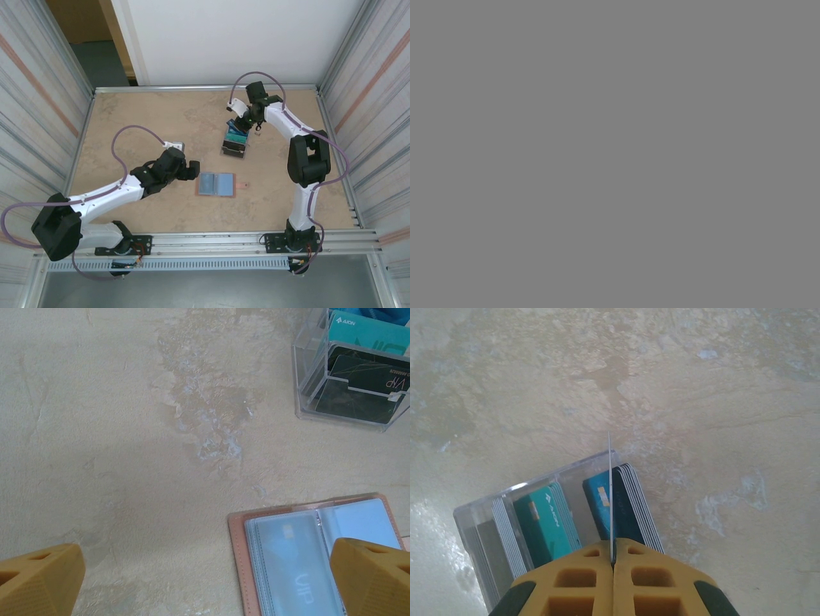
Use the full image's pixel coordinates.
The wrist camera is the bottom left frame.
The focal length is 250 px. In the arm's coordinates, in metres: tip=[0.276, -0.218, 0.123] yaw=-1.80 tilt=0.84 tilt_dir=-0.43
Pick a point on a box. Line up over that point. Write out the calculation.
Box: at (308, 372)
Where the gripper would land: (173, 553)
Error right in the picture: about 0.126 m
Error up in the picture: about 0.173 m
Picture right, in the arm's axes = (cos(yaw), sin(yaw)) = (cos(-1.80), sin(-1.80)) = (-0.227, -0.974)
Picture up, in the arm's axes = (-sin(yaw), cos(yaw)) = (0.974, -0.227)
Move = error right * picture right + error up * picture up = 0.126 * (-0.227, -0.974) + 0.173 * (0.974, -0.227) = (0.140, -0.162) m
Target = tip + move = (0.276, -0.218) + (0.140, -0.162) = (0.416, -0.380) m
Length of the move = sqrt(0.140^2 + (-0.162)^2) = 0.214 m
Lined up before moving (within 0.02 m)? 0.214 >= 0.02, so no
